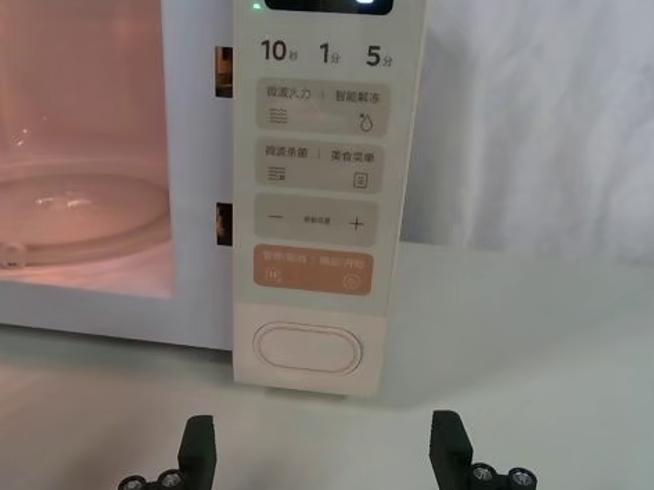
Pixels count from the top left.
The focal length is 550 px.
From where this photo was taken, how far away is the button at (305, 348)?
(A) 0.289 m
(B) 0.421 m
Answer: A
